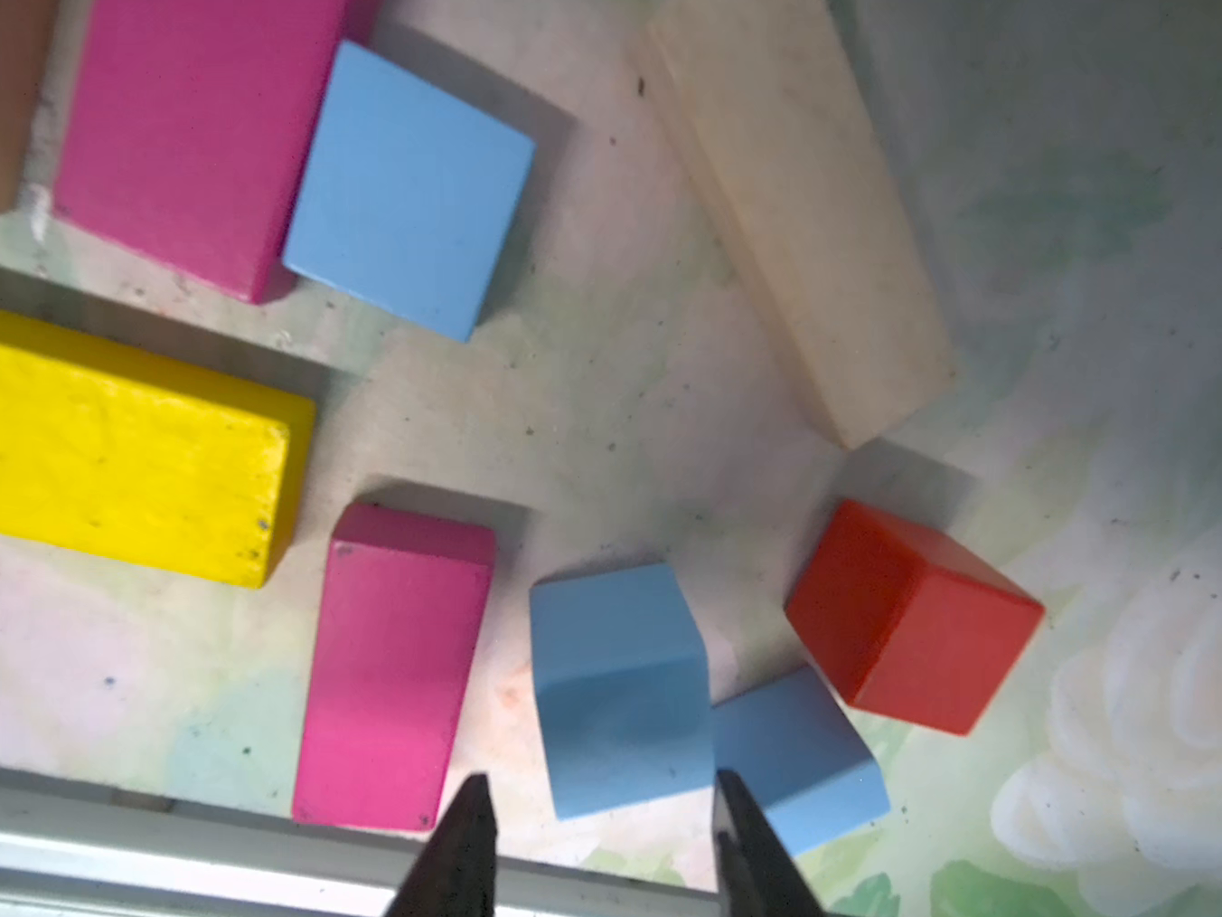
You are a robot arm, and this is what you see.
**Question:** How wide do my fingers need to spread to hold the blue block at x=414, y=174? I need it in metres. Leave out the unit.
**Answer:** 0.029

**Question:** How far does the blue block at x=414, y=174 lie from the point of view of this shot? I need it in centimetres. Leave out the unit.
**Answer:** 8.7

